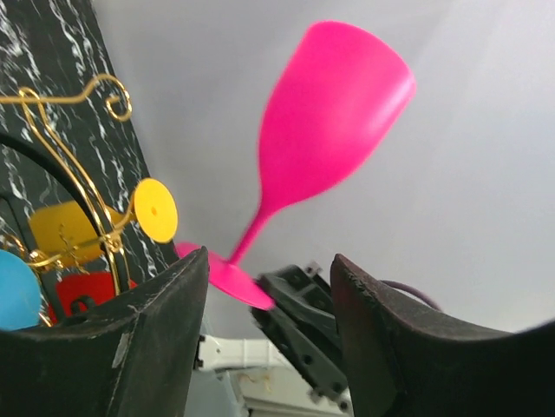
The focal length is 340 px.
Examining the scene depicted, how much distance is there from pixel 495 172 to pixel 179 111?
2.368 ft

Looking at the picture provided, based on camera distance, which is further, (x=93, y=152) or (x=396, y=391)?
(x=93, y=152)

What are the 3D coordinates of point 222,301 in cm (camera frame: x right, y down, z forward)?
(-14.4, 26.5, 99.8)

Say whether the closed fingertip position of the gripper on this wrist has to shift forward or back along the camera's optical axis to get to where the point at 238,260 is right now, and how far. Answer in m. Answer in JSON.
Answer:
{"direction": "forward", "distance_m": 0.082}

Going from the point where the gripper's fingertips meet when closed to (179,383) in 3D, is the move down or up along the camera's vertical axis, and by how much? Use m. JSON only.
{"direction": "down", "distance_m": 0.034}

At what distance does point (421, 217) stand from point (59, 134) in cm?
75.5

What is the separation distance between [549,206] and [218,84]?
76.2 cm

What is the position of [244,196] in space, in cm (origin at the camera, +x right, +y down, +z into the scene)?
(-6.8, -3.5, 85.8)

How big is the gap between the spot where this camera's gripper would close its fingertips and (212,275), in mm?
63

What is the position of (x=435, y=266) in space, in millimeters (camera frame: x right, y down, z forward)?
(391, 132, 801)

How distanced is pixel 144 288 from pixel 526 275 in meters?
0.917

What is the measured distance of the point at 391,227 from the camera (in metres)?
0.790

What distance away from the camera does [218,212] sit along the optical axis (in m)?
0.888

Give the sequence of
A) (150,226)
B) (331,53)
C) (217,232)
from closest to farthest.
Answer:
1. (331,53)
2. (150,226)
3. (217,232)

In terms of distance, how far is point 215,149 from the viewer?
0.835m

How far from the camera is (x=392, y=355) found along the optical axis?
0.223 ft

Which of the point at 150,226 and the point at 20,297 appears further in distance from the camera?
the point at 150,226

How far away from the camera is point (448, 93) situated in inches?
26.31

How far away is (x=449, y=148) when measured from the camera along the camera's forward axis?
702 mm

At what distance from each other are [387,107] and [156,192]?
0.289 m

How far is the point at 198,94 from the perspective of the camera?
80.3 cm

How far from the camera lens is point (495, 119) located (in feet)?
2.178

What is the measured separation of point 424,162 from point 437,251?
21.6 centimetres

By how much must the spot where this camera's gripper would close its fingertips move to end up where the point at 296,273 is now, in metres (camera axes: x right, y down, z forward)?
(0.024, 0.036, 0.148)

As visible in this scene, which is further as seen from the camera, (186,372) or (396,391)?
(186,372)

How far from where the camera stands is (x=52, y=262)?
1.001 ft

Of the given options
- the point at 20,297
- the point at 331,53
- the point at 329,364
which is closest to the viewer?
the point at 331,53
